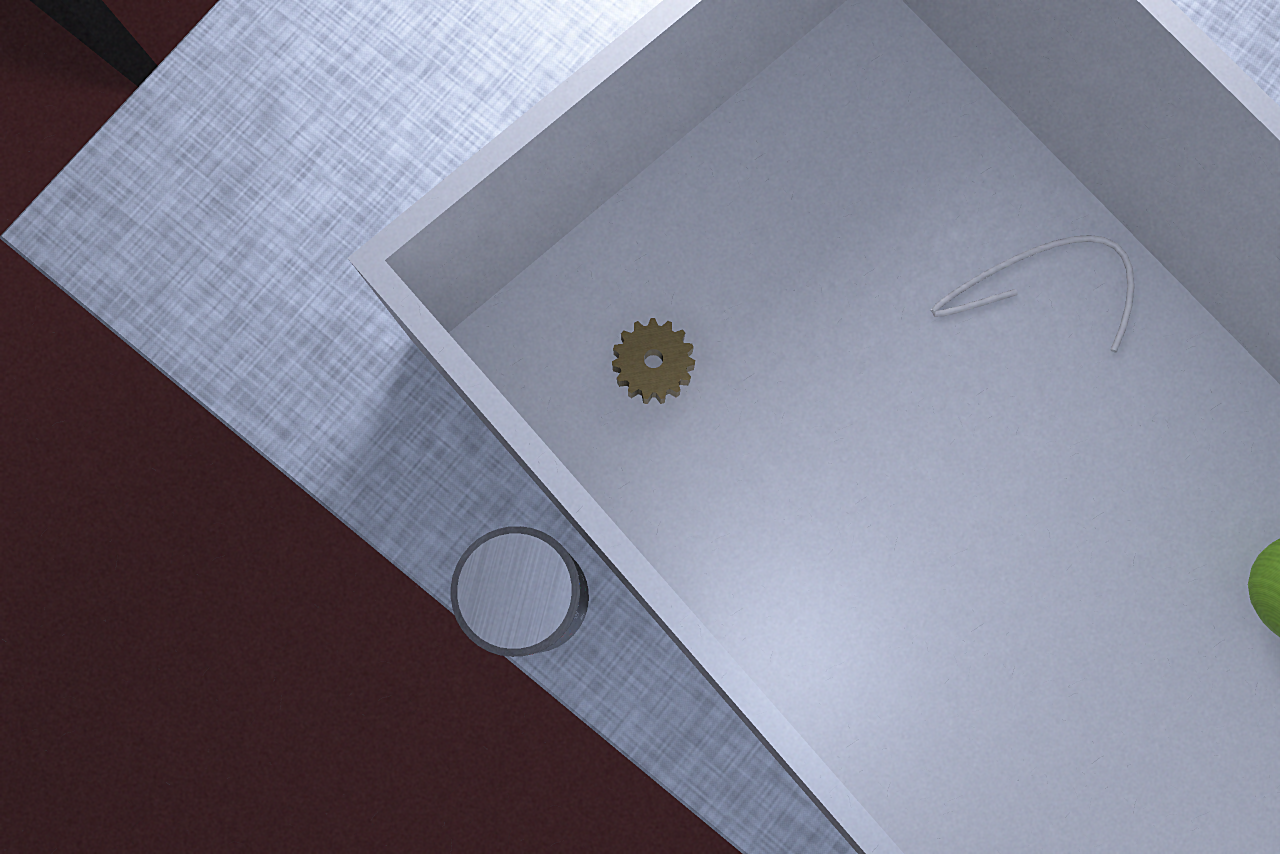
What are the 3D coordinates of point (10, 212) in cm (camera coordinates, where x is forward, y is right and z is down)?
(173.8, -89.6, -30.5)

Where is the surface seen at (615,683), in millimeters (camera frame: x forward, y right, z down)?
(730, -15, 153)

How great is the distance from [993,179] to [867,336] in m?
0.13

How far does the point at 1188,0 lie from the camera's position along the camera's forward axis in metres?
0.80

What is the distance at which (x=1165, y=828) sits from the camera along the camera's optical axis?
28.11 inches

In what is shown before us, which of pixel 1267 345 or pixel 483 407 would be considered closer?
pixel 483 407

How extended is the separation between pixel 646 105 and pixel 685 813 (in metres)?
1.15

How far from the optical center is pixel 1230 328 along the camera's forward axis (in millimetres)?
759

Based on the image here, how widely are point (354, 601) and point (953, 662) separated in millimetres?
1086

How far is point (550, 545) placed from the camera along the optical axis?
622 millimetres

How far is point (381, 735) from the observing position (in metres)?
1.62

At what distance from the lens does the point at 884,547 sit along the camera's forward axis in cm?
74.1

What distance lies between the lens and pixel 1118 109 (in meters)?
0.70

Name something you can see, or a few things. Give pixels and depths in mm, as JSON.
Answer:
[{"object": "gear", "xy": [659, 347], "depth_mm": 744}]

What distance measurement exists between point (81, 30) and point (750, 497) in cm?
134.2

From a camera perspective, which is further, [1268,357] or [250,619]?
[250,619]

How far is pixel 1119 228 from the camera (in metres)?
0.77

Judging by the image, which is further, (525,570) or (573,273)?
(573,273)
